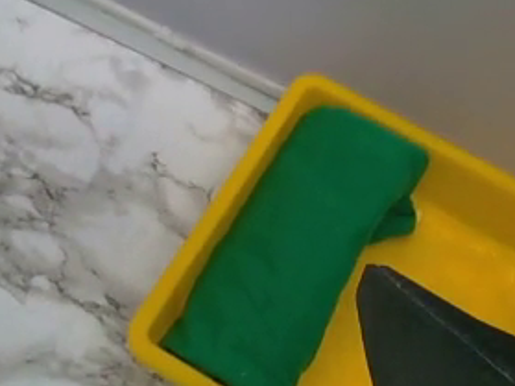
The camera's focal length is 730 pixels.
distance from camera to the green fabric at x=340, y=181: 49.3cm
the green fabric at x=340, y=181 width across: 8.2cm
